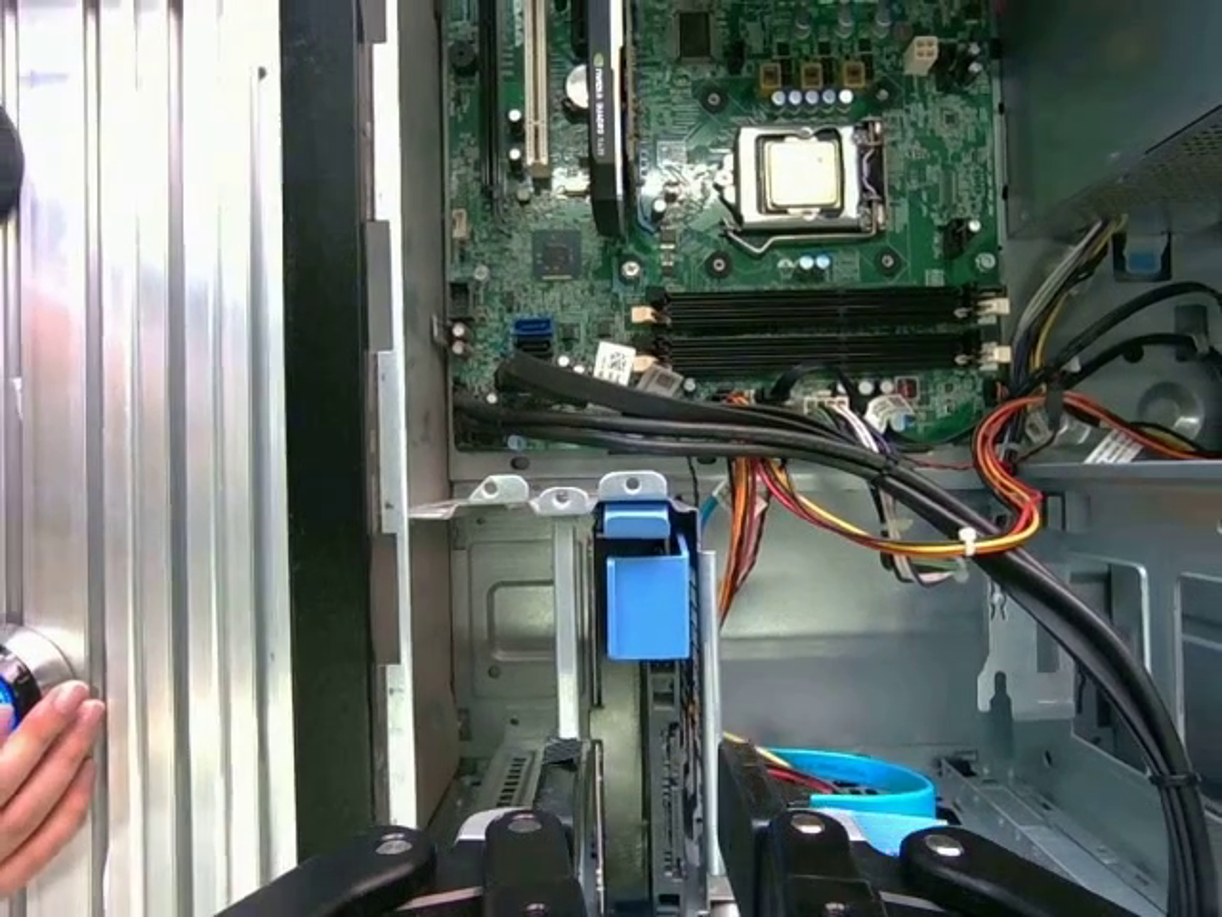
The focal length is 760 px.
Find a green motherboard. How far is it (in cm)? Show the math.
Location: (892, 75)
Edges: (449, 198), (997, 198)
Apparent size = 997 − 449 = 548 px
Actual size ≈ 24.3 cm
Distance = focal length × actual size ÷ apparent size = 760 × 24.3 ÷ 548 = 33.7 cm
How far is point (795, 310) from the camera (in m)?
0.326
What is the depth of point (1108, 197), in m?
0.292
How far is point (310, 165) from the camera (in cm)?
17.6
